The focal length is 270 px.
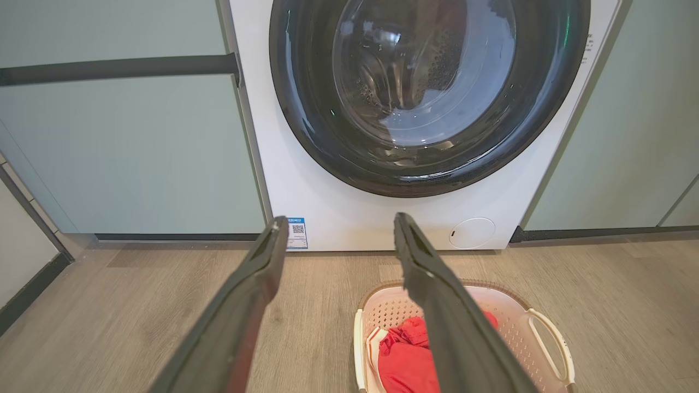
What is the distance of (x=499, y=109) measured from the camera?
0.456 m

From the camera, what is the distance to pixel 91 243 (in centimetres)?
76.0

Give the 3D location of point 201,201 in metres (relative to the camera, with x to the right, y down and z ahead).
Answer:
(-0.335, 0.032, 0.615)

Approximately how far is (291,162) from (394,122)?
216 millimetres

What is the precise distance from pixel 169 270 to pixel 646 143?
1161 mm

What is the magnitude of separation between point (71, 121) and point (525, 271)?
106.3 cm

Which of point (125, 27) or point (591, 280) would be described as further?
point (591, 280)

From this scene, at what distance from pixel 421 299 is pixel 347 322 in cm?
55.5

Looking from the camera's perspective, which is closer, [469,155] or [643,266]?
[469,155]

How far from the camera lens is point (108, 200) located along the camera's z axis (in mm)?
612

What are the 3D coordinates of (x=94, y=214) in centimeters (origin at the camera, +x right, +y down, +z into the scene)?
(-61.8, 6.5, 63.7)

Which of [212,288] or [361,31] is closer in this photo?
[361,31]

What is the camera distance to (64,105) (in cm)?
47.5

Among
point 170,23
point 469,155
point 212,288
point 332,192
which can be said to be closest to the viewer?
point 170,23

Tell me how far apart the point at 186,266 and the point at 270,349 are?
13.58 inches

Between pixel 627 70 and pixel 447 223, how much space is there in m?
0.439

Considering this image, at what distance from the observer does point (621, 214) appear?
26.06 inches

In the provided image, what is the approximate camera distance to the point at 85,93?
0.463 meters

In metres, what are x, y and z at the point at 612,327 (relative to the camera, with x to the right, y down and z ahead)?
(0.577, 0.305, 0.549)

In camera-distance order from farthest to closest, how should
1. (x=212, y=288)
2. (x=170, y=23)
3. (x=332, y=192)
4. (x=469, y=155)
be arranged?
(x=212, y=288), (x=332, y=192), (x=469, y=155), (x=170, y=23)

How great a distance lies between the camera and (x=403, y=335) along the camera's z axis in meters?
0.494

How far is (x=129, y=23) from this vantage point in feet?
1.306

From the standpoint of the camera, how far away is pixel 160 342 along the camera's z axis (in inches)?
21.33
